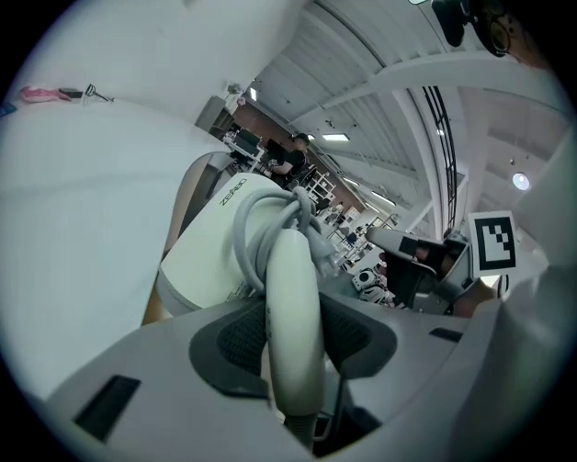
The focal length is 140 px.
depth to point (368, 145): 268 cm.
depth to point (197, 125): 99 cm.
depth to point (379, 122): 178 cm.
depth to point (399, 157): 220 cm.
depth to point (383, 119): 166 cm.
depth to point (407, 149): 181 cm.
